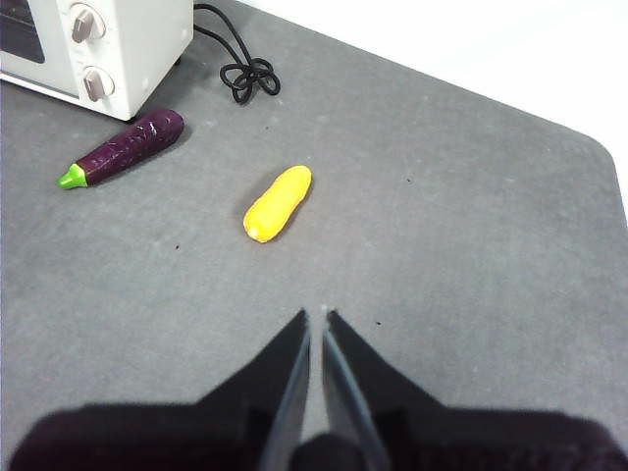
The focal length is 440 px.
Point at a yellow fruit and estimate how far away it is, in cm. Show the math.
Pixel: (278, 203)
Edge pixels: (265, 190), (292, 213)
Span in the image = √((292 − 265)² + (213 − 190)²) = 35 px
True span ≈ 4.2 cm
Depth = focal length × true span / span in the image = 440 × 4.2 / 35 = 52.8 cm
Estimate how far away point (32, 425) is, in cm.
37.2
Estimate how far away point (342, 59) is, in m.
0.787
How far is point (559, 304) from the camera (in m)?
0.591
